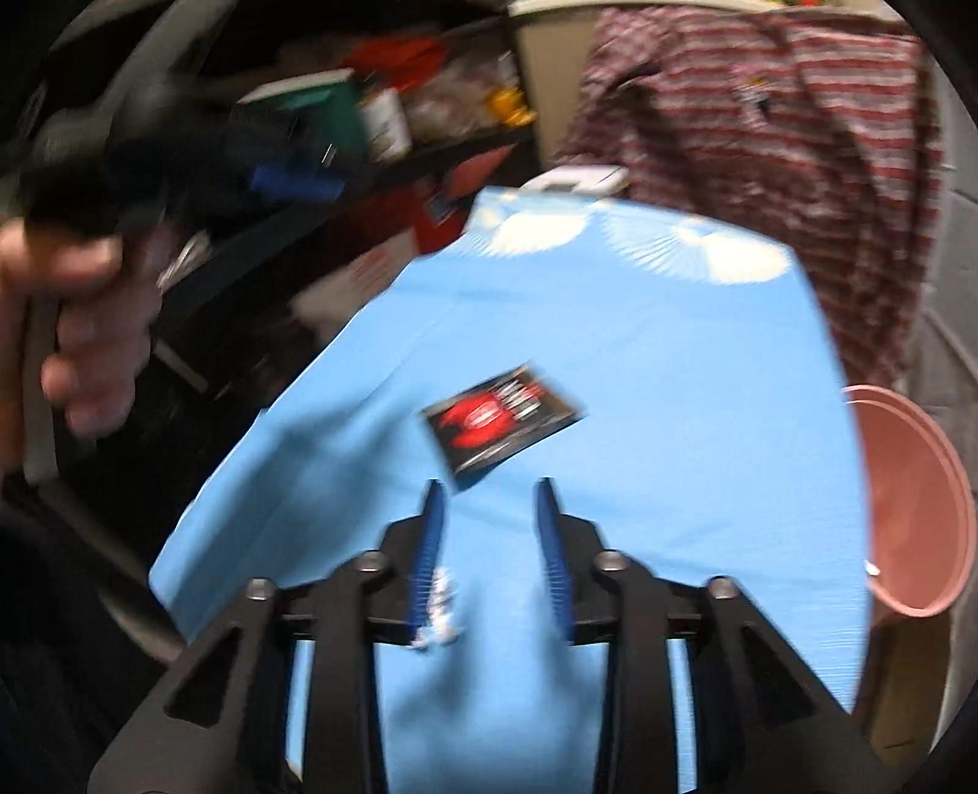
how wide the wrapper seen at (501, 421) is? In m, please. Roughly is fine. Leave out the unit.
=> 0.08
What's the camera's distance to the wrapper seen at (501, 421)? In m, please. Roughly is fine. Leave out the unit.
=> 0.24
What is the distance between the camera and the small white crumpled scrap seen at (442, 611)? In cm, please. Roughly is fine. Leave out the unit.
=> 16
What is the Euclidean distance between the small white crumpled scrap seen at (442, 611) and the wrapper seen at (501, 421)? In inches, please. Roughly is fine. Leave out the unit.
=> 5
